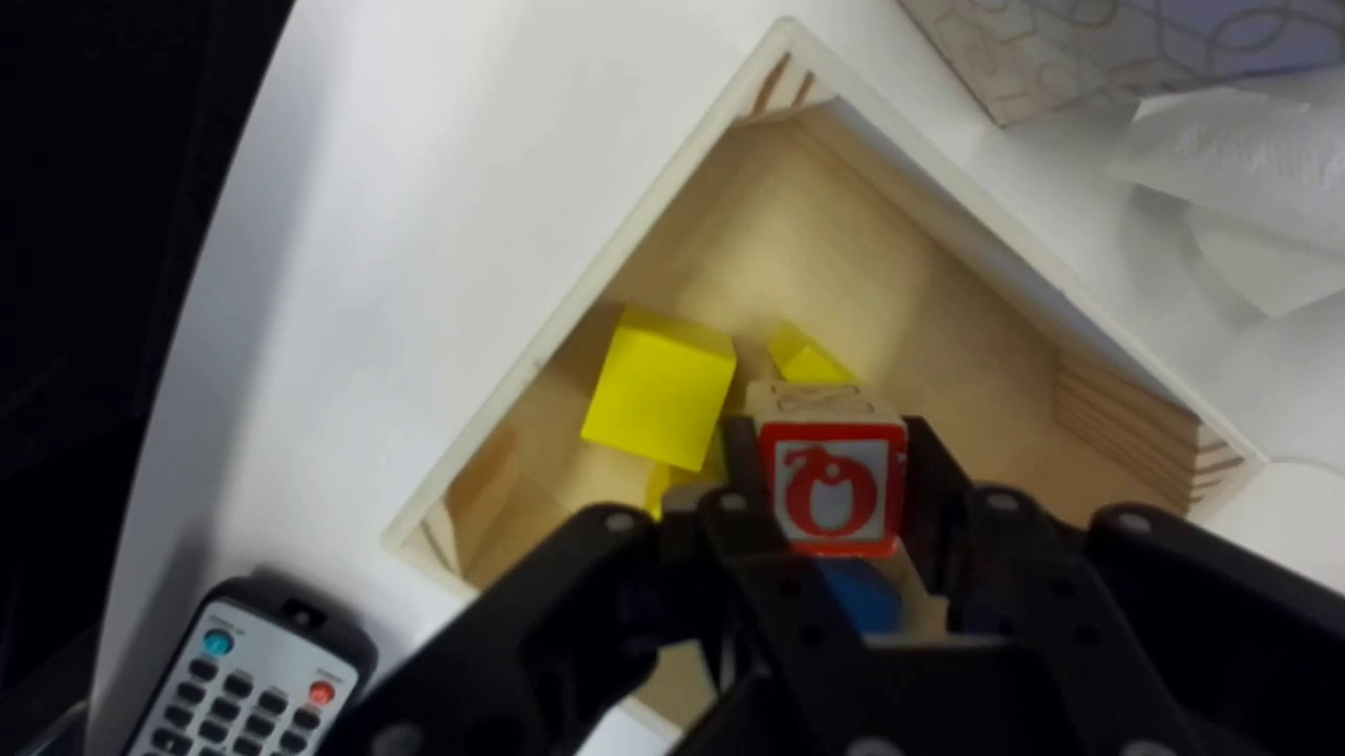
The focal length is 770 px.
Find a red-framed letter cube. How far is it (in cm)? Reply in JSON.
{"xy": [828, 428], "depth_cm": 14.6}
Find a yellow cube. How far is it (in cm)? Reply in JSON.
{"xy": [669, 363], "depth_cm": 15.9}
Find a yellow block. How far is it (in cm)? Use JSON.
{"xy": [805, 365], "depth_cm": 18.8}
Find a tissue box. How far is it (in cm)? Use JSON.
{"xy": [1043, 54], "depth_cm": 15.1}
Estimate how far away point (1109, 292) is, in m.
0.205
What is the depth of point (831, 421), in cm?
14.7
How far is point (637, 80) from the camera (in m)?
0.188
